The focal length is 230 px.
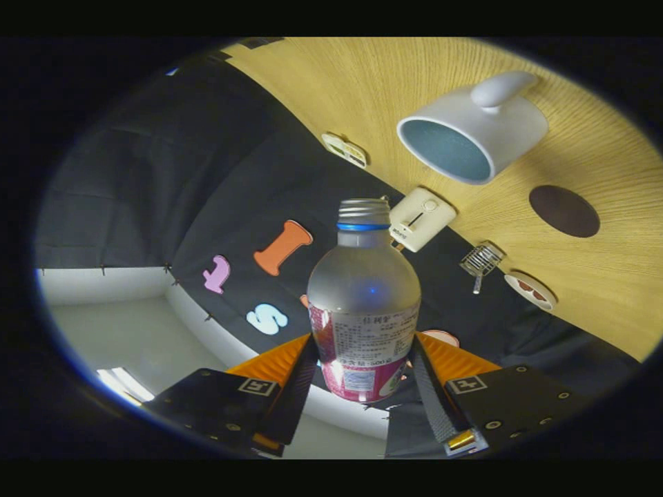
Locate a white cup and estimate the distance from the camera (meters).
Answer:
[471, 131], 0.091 meters

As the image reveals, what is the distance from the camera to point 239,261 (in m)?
0.969

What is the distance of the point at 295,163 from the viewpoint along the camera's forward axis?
83.6 centimetres

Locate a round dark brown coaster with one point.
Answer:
(565,210)

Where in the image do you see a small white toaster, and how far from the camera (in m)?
[420,218], 0.484 m

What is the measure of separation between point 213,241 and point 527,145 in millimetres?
1125

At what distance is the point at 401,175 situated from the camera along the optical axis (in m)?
0.534

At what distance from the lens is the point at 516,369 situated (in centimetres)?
5.8

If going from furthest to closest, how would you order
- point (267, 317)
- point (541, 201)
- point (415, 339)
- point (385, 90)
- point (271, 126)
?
point (267, 317)
point (271, 126)
point (385, 90)
point (541, 201)
point (415, 339)

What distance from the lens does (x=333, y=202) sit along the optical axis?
84.1 cm

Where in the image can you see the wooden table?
(606, 277)

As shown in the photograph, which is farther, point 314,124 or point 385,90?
point 314,124

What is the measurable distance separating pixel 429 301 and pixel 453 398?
865mm

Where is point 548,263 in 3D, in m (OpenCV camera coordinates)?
(0.393, 0.025, 0.268)

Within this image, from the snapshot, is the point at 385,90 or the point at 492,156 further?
the point at 385,90

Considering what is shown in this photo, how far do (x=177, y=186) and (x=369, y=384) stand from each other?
0.980m

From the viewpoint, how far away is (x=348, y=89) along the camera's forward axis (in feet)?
0.881

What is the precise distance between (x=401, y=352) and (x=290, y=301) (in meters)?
0.893

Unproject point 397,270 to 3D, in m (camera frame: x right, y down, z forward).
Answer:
(0.032, 0.013, 0.107)

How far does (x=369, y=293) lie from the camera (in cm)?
9.9

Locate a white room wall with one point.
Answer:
(115, 324)

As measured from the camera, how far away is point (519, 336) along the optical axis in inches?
29.79

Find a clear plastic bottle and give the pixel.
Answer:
[363, 297]
